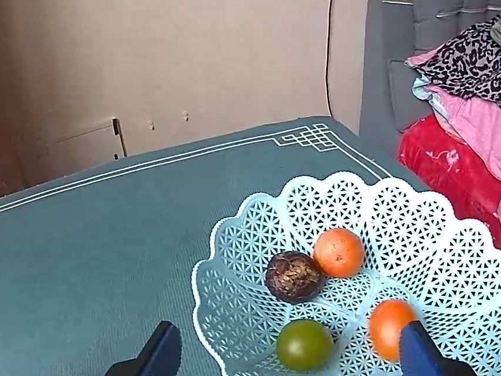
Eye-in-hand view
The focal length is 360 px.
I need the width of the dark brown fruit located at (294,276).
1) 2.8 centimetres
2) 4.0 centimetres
2) 4.0 centimetres

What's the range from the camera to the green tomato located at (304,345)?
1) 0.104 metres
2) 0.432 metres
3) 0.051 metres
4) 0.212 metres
4) 0.212 metres

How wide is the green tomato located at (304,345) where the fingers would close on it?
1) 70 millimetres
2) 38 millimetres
2) 38 millimetres

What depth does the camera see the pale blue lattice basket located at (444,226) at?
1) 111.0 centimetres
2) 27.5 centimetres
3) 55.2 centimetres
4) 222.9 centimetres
2) 27.5 centimetres

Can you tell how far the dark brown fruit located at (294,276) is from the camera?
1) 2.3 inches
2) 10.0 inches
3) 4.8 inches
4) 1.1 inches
2) 10.0 inches

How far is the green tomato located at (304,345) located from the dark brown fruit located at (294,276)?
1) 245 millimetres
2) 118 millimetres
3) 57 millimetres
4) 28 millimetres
3) 57 millimetres

